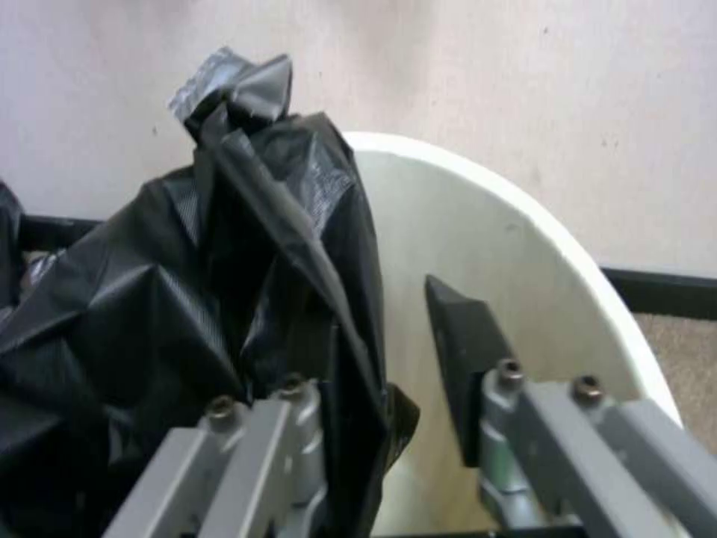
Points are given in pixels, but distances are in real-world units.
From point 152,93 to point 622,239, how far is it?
0.599 metres

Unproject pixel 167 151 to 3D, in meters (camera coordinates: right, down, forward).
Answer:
(-0.245, -0.117, 0.466)

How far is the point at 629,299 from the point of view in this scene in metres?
0.468

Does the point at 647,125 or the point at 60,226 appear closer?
the point at 647,125

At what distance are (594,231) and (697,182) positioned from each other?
4.21 inches

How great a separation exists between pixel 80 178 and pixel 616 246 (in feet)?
2.410

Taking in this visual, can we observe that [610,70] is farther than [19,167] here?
No

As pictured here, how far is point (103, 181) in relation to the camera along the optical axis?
50.5 cm

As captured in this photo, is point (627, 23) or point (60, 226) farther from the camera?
point (60, 226)

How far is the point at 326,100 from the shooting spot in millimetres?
407

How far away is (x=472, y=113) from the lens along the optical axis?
0.399 meters

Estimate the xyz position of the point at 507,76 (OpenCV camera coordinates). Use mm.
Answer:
(154, -151, 372)

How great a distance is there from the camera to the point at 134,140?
46.2 centimetres

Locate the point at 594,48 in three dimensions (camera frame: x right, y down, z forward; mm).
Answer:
(229, -162, 346)

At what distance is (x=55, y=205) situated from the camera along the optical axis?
53.8cm

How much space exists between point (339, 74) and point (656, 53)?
1.012ft

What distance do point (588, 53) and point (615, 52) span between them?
25mm

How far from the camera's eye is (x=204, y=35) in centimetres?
38.0

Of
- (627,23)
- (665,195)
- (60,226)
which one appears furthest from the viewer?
(60,226)

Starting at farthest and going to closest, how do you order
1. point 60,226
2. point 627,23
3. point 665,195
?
point 60,226
point 665,195
point 627,23

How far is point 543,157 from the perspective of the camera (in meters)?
0.416

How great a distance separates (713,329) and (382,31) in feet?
1.605

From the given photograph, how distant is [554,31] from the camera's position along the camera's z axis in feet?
1.122
